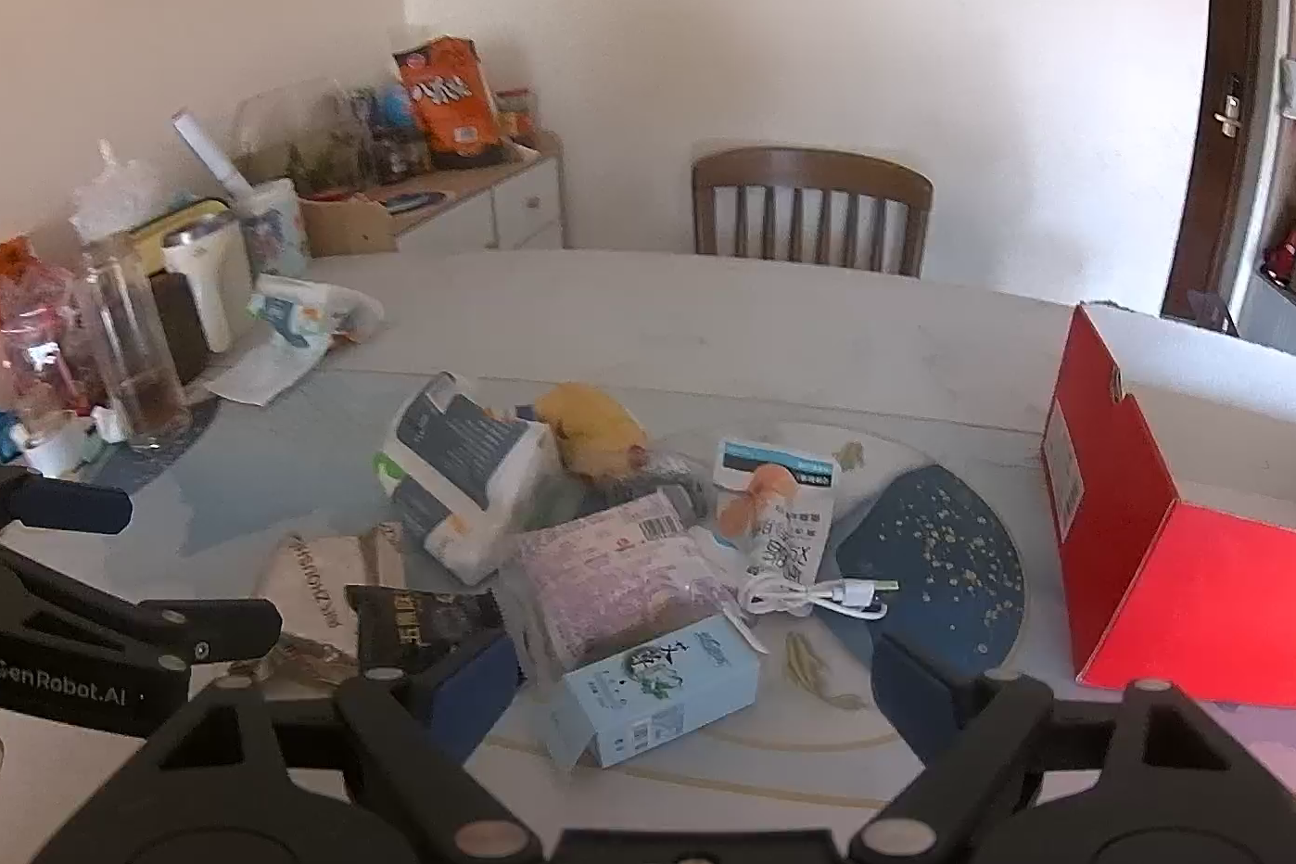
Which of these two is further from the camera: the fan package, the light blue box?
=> fan package
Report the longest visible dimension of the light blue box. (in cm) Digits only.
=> 8.7
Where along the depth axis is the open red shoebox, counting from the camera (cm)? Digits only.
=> 20.0
